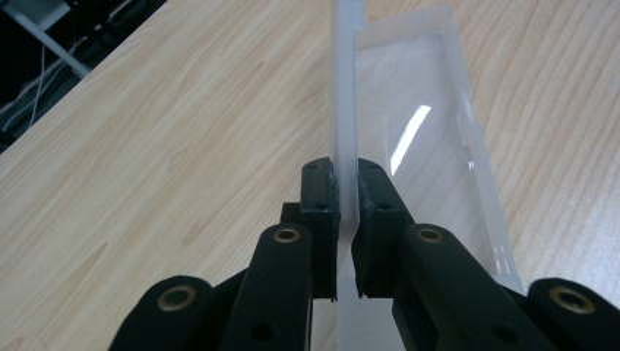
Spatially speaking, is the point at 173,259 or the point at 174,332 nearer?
the point at 174,332

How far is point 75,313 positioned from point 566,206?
0.917 ft

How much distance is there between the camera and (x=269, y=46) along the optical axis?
0.27 metres

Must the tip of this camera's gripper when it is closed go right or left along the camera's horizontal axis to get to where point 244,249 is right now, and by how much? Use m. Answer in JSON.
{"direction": "left", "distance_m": 0.047}

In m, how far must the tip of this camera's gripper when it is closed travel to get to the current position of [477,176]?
0.09

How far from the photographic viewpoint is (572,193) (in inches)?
5.85

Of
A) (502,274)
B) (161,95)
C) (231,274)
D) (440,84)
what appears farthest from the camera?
(161,95)

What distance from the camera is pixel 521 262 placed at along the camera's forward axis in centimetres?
14.2

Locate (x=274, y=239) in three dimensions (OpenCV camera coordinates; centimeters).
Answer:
(-0.8, 1.5, 7.3)

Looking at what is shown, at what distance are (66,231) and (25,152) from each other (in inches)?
4.88

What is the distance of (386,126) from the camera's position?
195mm

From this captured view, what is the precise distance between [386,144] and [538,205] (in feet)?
0.27

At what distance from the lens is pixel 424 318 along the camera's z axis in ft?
0.22

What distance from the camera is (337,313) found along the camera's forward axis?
0.15 meters

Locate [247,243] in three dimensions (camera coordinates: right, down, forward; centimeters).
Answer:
(-3.6, 3.9, 18.5)

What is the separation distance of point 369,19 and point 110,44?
1.27 metres

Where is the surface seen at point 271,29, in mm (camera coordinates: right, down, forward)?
(-34, -127, 275)

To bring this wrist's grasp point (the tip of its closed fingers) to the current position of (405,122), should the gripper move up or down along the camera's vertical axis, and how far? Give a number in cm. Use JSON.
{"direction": "up", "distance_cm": 4.0}

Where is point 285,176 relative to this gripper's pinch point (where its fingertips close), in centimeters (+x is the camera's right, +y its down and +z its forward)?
(-2.5, -0.7, 8.5)

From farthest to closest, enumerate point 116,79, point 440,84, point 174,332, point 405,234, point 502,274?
point 116,79 > point 440,84 > point 502,274 > point 405,234 > point 174,332

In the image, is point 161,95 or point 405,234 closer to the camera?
point 405,234

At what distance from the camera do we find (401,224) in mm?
78

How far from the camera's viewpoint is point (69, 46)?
1.51 metres

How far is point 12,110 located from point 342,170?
202.7 centimetres

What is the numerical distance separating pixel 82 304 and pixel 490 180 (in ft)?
0.82

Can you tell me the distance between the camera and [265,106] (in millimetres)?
233

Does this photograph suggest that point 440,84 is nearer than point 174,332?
No
